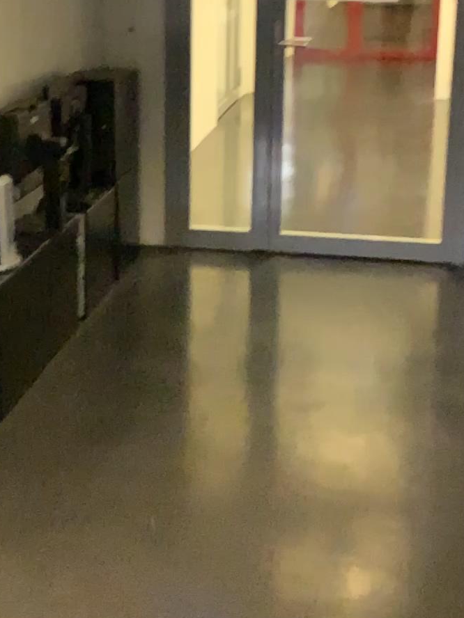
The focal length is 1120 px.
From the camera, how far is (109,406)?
3780 millimetres

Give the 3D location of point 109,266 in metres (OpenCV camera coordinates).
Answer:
(-0.55, -0.19, 4.97)

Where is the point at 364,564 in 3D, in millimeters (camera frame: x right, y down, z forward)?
(335, 639, 2946)

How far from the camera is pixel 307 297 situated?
193 inches

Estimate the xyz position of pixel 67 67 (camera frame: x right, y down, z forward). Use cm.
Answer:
(-72, -105, 478)

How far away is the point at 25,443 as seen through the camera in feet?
11.5

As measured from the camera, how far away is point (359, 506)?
10.5 feet

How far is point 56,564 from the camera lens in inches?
114

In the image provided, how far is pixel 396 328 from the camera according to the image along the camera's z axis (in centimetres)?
453

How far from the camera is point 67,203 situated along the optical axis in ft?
14.6

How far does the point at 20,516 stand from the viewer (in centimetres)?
311

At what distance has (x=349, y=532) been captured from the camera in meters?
3.08
